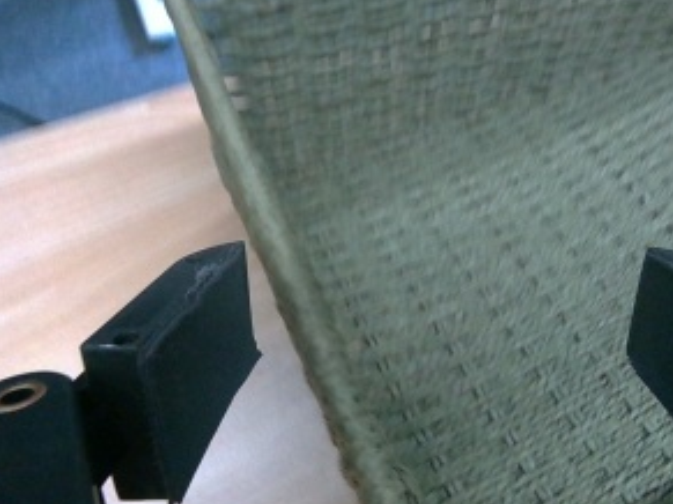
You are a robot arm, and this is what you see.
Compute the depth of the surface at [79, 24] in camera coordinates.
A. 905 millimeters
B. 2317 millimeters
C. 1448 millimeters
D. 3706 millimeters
C

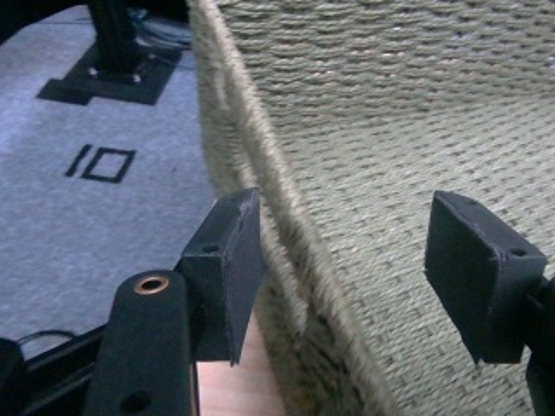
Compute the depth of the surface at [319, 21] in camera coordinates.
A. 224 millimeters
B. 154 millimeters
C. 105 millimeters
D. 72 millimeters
A

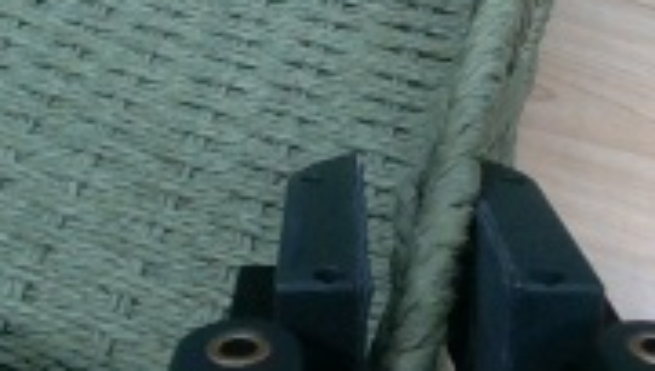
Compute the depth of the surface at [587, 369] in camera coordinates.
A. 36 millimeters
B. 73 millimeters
B

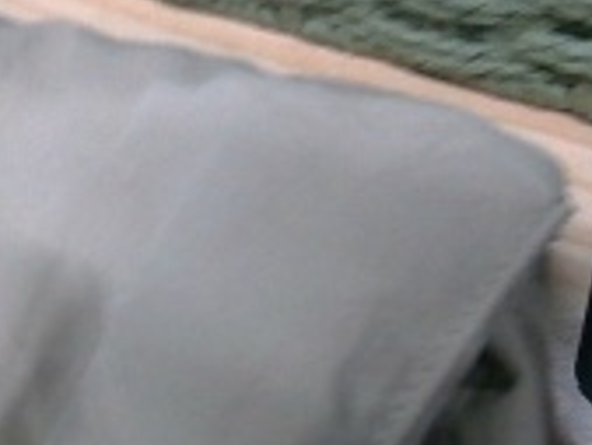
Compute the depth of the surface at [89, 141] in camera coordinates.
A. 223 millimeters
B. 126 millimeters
B

